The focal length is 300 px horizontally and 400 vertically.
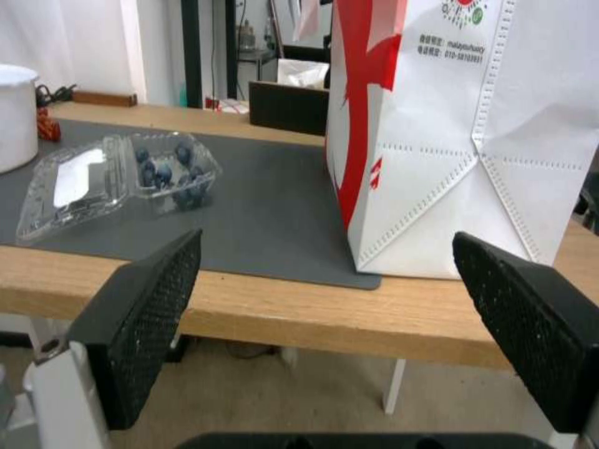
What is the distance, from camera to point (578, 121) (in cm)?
23.4

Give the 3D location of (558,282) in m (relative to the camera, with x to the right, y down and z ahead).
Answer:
(0.072, 0.011, 0.083)

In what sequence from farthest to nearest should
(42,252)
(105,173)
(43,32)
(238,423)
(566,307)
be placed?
(238,423) → (43,32) → (105,173) → (42,252) → (566,307)

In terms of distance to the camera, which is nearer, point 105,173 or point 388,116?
point 388,116

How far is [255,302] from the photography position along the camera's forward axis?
0.819ft

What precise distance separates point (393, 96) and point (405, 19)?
0.04 metres

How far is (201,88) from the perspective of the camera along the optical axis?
3.269ft

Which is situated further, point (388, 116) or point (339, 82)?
point (339, 82)

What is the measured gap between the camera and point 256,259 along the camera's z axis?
29.6 cm

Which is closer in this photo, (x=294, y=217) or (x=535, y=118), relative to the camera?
(x=535, y=118)

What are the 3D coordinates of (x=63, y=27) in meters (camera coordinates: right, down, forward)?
(-0.633, -0.406, 0.796)

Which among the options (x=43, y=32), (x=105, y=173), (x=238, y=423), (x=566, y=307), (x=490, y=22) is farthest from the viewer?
(x=238, y=423)

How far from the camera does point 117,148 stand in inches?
16.42

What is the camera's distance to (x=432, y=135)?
0.787 feet

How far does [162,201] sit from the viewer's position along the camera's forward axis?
1.144 ft

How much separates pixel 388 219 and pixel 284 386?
101.7 centimetres

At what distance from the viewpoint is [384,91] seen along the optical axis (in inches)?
8.99

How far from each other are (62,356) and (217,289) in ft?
0.65

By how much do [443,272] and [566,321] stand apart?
222 mm

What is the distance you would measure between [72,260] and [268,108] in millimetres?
523

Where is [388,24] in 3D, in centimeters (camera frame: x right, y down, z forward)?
(6.6, -11.3, 22.0)

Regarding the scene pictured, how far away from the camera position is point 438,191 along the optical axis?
255 millimetres

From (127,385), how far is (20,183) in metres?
0.46
